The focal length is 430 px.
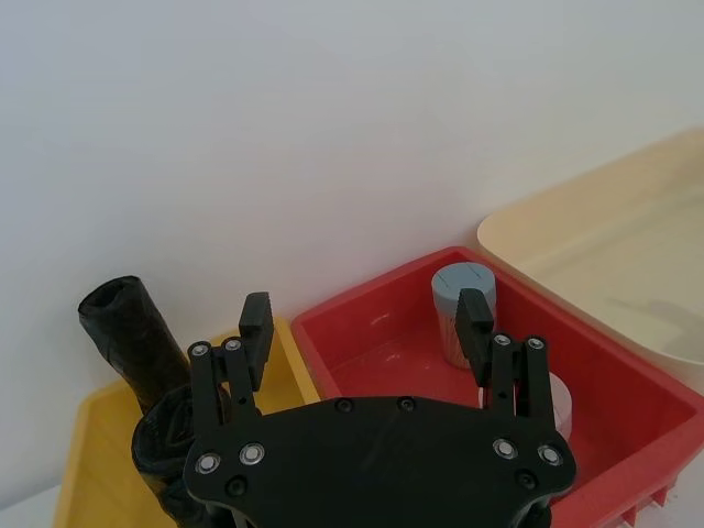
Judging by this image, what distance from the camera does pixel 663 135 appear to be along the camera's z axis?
1.590 feet

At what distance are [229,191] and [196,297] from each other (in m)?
0.09

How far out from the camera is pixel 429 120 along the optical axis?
0.37 metres

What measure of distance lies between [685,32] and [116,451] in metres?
0.67

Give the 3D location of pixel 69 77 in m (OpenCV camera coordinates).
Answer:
(-0.170, -0.114, 0.258)

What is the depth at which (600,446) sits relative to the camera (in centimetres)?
28.2

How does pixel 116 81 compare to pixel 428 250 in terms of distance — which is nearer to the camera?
pixel 116 81

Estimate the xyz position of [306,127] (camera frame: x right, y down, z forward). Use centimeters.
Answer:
(-3.4, -10.6, 33.2)

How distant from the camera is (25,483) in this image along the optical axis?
373 mm

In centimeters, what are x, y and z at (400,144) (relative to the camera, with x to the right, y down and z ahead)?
(4.3, -10.4, 37.2)

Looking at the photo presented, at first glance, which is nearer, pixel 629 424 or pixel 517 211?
pixel 629 424

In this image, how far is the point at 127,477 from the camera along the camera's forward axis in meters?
0.36

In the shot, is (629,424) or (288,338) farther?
(288,338)

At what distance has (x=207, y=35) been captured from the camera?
281 mm

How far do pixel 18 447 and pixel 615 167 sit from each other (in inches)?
25.18

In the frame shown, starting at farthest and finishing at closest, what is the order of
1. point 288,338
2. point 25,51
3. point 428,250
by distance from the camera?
point 428,250 > point 288,338 > point 25,51

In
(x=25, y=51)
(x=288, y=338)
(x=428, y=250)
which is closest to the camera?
(x=25, y=51)

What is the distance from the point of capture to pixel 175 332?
0.36 meters

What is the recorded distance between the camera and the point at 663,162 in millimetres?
491

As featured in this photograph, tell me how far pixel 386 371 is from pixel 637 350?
20.1 centimetres

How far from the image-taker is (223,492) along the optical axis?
0.10m

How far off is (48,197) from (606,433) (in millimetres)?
398

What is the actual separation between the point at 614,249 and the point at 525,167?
0.13 m
